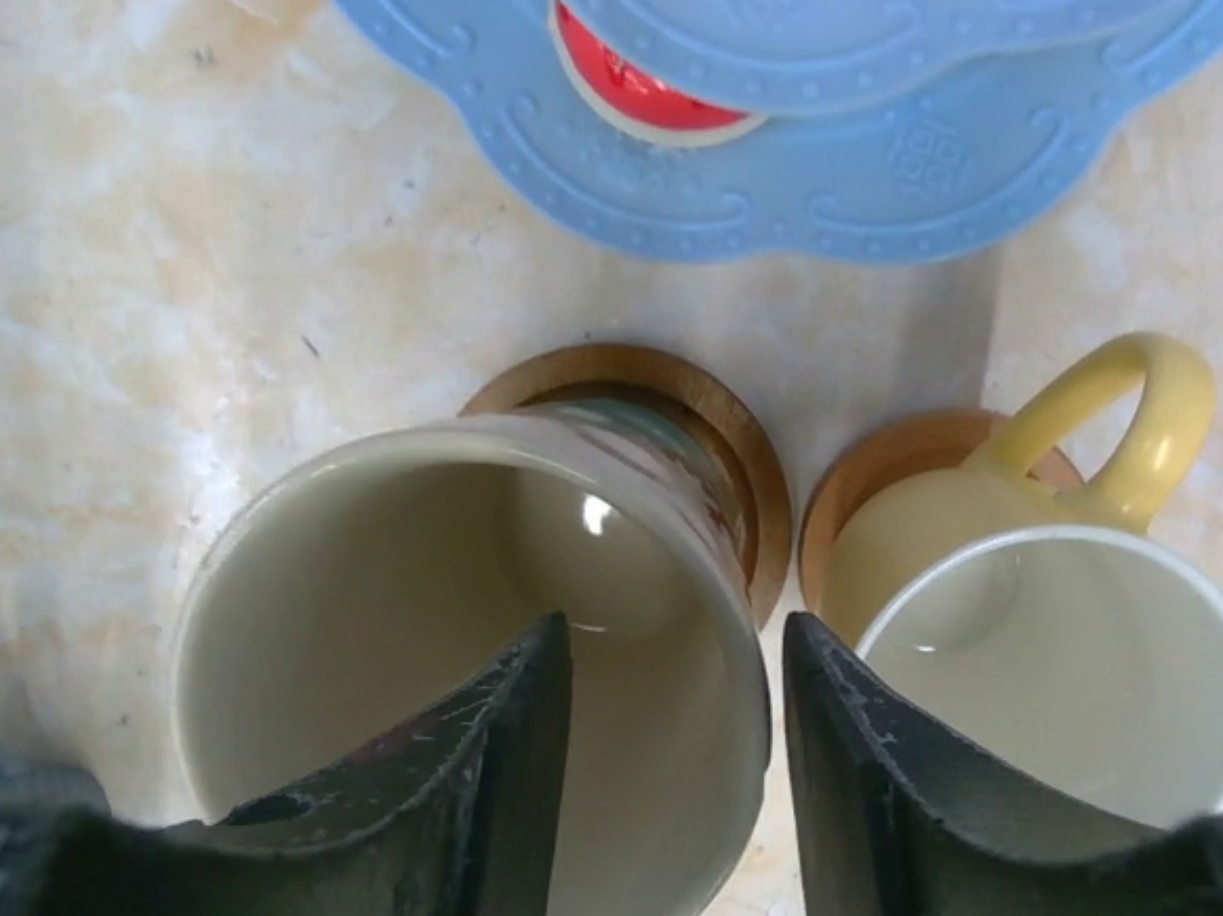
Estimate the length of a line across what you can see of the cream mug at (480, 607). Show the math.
Actual span ≈ 8.3 cm
Opposite edges: (259, 495), (769, 755)
Span in the image = √((769 - 259)² + (755 - 495)²) = 572 px
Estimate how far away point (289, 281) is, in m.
0.267
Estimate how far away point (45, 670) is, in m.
0.296
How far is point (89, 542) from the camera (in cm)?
28.6
